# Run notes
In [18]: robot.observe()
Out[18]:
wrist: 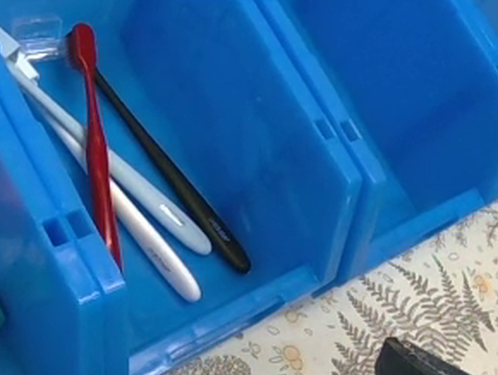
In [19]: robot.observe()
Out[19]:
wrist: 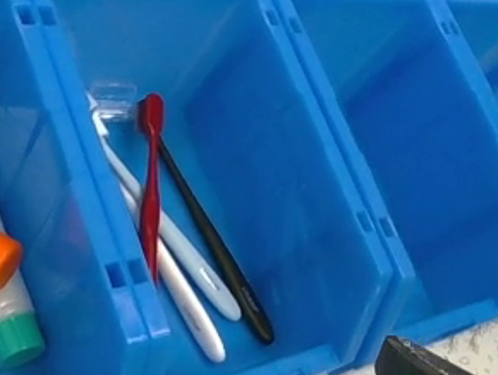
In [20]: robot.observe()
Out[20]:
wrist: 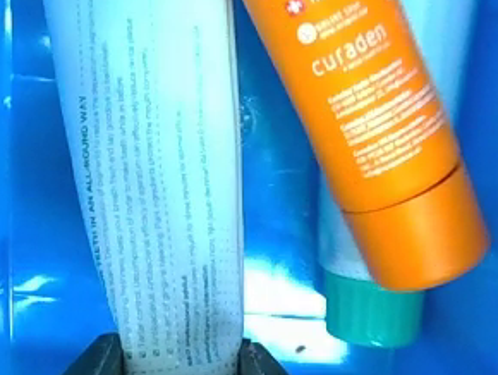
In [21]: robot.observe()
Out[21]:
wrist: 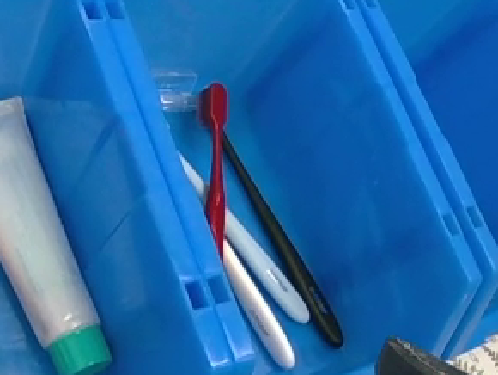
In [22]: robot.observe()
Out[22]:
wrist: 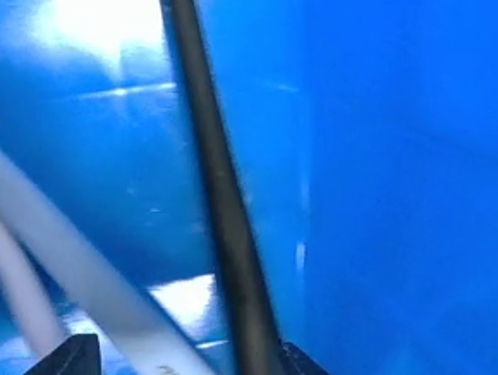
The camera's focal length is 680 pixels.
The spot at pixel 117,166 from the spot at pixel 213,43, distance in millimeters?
34
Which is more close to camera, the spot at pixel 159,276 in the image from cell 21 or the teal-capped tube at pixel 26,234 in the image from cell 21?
spot at pixel 159,276 in the image from cell 21
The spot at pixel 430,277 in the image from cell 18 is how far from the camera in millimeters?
493
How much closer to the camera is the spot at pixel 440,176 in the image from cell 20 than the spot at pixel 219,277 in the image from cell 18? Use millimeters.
261
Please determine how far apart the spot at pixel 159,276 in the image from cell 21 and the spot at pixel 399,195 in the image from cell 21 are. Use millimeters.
153
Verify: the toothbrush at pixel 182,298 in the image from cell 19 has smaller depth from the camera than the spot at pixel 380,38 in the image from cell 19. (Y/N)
Y
